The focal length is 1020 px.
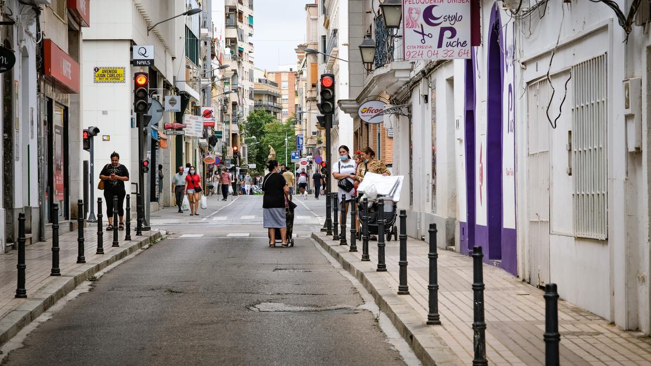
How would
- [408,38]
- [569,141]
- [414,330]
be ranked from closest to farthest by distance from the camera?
[414,330] → [569,141] → [408,38]

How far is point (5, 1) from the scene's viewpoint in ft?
57.2

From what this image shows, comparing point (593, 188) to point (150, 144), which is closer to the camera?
point (593, 188)

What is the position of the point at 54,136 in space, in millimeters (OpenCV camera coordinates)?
(-6288, -1070, 23641)

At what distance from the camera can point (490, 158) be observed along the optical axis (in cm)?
1484

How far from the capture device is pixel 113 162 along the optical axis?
23859mm

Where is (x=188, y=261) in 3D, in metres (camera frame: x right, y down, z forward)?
(-2.24, 1.29, 16.67)

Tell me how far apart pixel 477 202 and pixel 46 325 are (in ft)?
26.1

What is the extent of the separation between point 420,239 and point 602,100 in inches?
495

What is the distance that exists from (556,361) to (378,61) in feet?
67.4

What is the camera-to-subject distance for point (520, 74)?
1265 cm

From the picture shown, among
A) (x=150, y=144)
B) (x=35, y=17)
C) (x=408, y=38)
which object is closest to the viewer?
(x=408, y=38)

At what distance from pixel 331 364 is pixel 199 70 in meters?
58.5

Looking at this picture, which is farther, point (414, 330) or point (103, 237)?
point (103, 237)

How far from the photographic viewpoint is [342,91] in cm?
6369

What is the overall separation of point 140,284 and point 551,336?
917cm

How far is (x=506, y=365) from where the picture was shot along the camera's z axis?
22.2 feet

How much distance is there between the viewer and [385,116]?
89.4 feet

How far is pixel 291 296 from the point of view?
11766 mm

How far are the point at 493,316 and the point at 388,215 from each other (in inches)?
429

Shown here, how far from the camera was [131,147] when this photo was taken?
117ft

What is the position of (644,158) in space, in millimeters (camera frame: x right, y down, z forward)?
(2544, -195, 8133)
